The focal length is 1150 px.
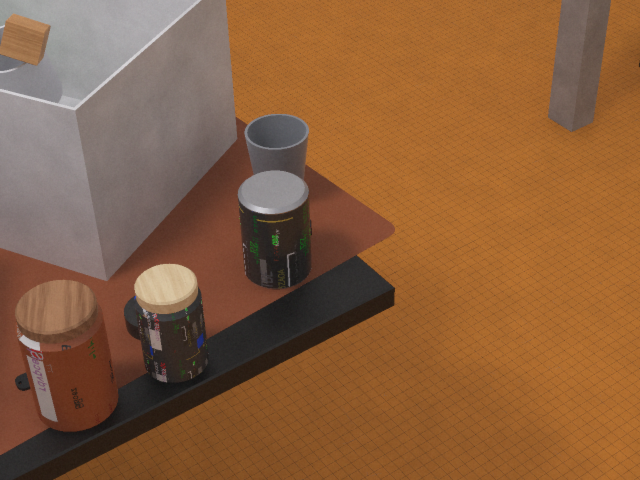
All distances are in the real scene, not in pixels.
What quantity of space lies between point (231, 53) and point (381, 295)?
1708 millimetres

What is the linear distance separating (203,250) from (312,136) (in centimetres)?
127.8

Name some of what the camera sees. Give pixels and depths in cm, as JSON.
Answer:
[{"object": "jar", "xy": [66, 355], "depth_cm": 101.9}]

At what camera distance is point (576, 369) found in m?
1.970

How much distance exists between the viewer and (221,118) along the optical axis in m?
1.409

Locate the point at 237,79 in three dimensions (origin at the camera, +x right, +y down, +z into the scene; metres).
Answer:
(-0.196, -0.382, 2.738)

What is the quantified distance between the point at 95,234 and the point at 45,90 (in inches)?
9.74

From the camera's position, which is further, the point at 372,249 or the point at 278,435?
the point at 372,249

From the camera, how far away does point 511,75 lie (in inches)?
107.18

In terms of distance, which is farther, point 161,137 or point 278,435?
point 278,435

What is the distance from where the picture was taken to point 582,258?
2.197m

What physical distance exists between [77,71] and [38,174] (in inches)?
13.76

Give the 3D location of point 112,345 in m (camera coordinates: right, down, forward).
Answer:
(-0.212, 0.108, 1.177)

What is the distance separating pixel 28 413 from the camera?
3.632 ft

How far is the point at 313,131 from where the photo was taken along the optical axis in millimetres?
2558

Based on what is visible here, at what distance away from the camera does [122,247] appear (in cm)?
126.8

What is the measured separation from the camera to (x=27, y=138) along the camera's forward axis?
3.846ft

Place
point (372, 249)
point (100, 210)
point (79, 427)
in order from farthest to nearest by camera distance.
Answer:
1. point (372, 249)
2. point (100, 210)
3. point (79, 427)
